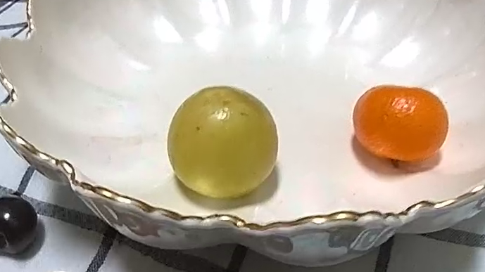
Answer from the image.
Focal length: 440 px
Question: If a spotlight sweeping sideways lit the large green grape at (221, 131) first and then the small mandarin at (397, 122), which way was it moving, left or right?
Answer: right

Question: If the small mandarin at (397, 122) stays put and the large green grape at (221, 131) is nudged so they separate, which way is the large green grape at (221, 131) nudged, left or right, as the camera sees it?
Answer: left

